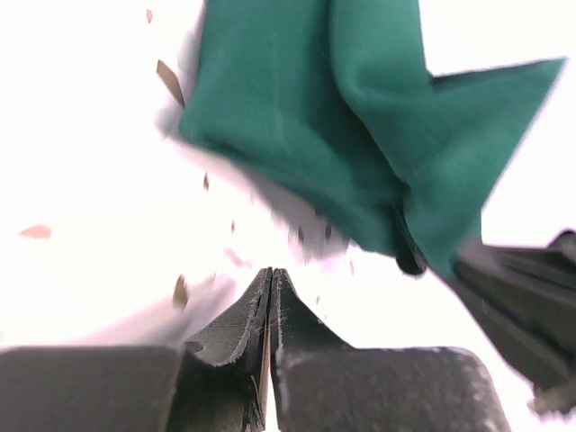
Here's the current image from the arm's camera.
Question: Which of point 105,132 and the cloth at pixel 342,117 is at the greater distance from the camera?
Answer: the cloth at pixel 342,117

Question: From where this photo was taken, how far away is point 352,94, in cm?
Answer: 12.8 cm

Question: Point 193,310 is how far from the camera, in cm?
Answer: 13.0 cm

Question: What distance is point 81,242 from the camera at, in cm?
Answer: 9.3 cm

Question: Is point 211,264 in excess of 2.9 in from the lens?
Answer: yes

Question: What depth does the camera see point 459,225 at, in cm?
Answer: 14.2 cm

